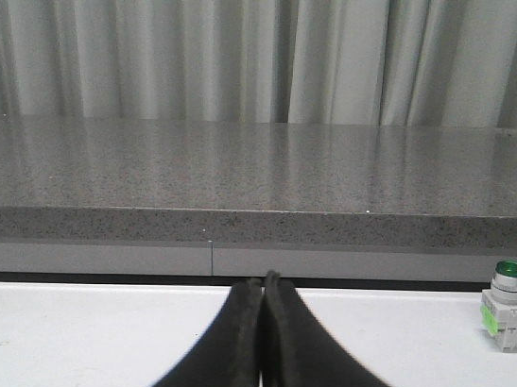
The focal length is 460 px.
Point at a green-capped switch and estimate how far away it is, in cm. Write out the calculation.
Position in the image: (506, 306)
Edge pixels: (505, 260), (505, 351)
Apparent span = 351 − 260 = 91 px
True span ≈ 8.5 cm
Depth = focal length × true span ÷ apparent span = 460 × 8.5 ÷ 91 = 43.0 cm
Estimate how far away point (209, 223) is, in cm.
50.3
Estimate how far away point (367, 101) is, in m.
1.095
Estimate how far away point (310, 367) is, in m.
0.073
